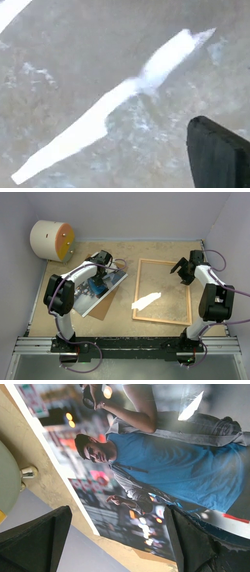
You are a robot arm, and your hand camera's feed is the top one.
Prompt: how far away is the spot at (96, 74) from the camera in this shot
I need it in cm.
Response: About 21.4 centimetres.

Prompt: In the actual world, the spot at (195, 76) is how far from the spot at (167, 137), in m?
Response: About 0.039 metres, straight-line.

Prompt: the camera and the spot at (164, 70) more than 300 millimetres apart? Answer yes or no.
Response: No.

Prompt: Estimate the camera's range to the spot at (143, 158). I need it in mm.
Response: Looks like 233 millimetres.

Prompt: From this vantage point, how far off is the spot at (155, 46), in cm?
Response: 19.7 centimetres from the camera.

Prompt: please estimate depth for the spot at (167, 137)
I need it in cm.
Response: 22.1 centimetres, roughly.

